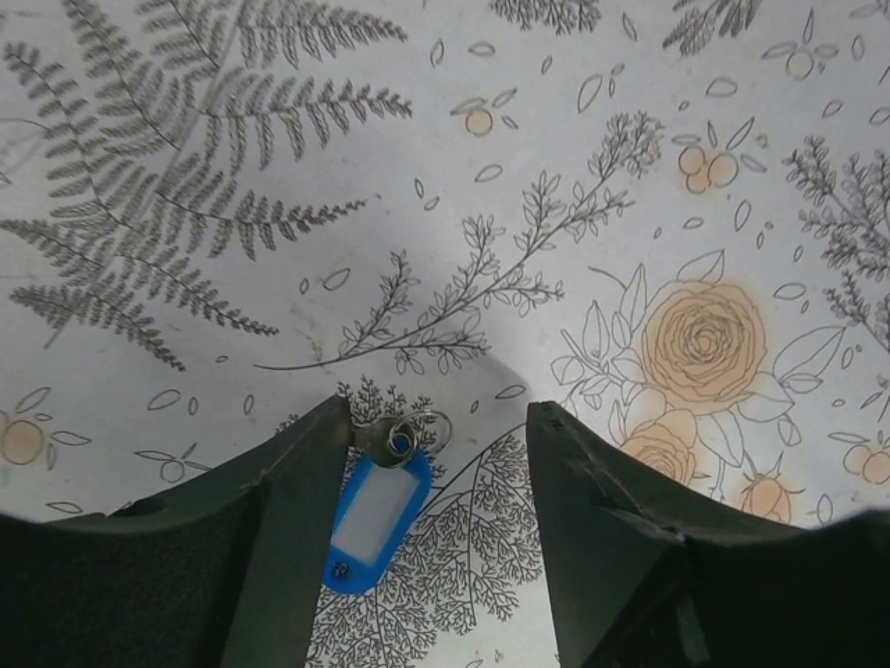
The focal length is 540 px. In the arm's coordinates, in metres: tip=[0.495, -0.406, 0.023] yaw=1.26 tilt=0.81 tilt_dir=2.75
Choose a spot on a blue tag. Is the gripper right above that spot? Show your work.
Blue tag: at (381, 501)
Spot straight below the gripper: (432, 403)
Offset right in the image ≈ -0.015 m
Offset up in the image ≈ -0.029 m
Image right, in the arm's axes = (cos(yaw), sin(yaw)) = (cos(1.26), sin(1.26)) = (0.306, 0.952)
Image up, in the arm's axes = (-sin(yaw), cos(yaw)) = (-0.952, 0.306)
Move = offset right × image right + offset up × image up = -0.015 × (0.306, 0.952) + (-0.029) × (-0.952, 0.306) = (0.023, -0.023) m
New position = tip + move = (0.495, -0.406) + (0.023, -0.023) = (0.518, -0.429) m
Distance to move = √(0.023² + (-0.023)²) = 0.033 m
Lined up (within 0.02 m)? 0.033 ≥ 0.02, so no
